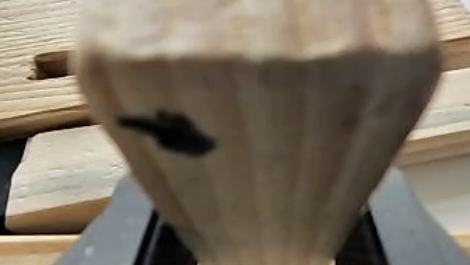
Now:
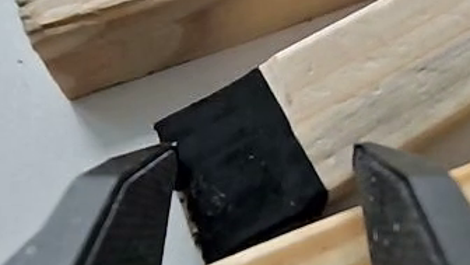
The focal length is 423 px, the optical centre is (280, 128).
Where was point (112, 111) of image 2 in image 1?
out of view
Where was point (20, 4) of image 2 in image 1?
out of view
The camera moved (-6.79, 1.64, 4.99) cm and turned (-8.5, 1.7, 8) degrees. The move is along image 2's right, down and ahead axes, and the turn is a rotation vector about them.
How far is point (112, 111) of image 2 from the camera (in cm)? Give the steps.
In image 1: out of view, so can't triangulate
Estimated depth ≈ 11.5 cm
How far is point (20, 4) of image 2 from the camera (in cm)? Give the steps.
In image 1: out of view, so can't triangulate
Estimated depth ≈ 9.6 cm
